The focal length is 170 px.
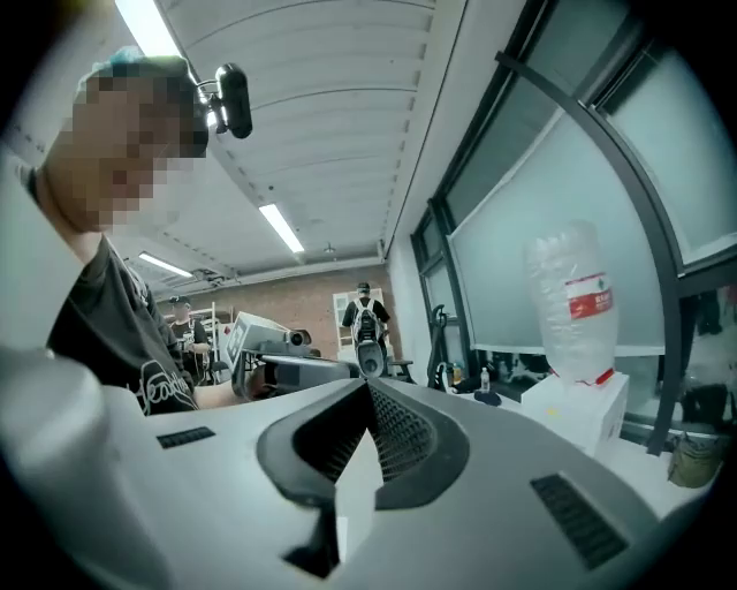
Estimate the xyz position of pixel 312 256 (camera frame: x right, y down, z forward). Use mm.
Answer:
(-1190, -769, 3720)

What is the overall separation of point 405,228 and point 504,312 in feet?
6.864

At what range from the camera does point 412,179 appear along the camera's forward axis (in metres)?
1.765

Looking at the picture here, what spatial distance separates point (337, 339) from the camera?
11.571 ft

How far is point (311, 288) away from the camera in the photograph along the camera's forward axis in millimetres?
3762

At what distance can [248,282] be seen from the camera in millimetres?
3497

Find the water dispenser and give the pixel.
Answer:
[575,415]

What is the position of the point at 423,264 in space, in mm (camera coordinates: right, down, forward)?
(944, -443, 2795)

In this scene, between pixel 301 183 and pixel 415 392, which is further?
pixel 301 183

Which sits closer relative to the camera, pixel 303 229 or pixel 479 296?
pixel 479 296

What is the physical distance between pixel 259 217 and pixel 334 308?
7.370 feet

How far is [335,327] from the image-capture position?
141.45 inches

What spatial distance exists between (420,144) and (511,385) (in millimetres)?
2347

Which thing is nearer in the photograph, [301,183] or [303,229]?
[301,183]

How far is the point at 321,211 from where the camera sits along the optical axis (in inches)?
94.14

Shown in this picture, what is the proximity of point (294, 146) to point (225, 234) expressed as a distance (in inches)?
68.27

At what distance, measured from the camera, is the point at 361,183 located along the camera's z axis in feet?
6.592

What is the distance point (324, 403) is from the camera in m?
0.070
